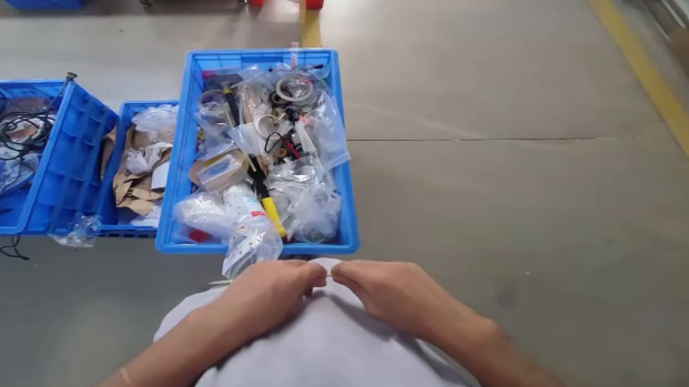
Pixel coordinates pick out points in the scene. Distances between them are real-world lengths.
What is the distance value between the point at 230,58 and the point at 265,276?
74.0 cm

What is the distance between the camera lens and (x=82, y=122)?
0.972 metres

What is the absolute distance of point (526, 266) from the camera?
1.531 metres

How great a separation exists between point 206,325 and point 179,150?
525 mm

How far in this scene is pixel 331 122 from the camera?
0.794m

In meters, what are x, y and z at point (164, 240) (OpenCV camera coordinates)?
(-0.366, 0.130, 0.702)

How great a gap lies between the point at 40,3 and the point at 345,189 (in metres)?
2.087

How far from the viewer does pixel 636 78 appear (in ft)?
5.780

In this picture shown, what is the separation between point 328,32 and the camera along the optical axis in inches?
61.40

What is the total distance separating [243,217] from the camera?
0.639 metres

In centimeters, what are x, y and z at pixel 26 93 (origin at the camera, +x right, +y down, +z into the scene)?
(-108.4, -42.6, 93.6)

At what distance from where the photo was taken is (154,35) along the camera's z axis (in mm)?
1525

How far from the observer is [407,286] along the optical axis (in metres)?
0.406

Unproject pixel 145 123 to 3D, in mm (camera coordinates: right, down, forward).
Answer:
(-769, -345, 1197)

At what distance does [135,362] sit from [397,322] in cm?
24.6

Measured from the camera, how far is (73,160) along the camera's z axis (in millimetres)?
969
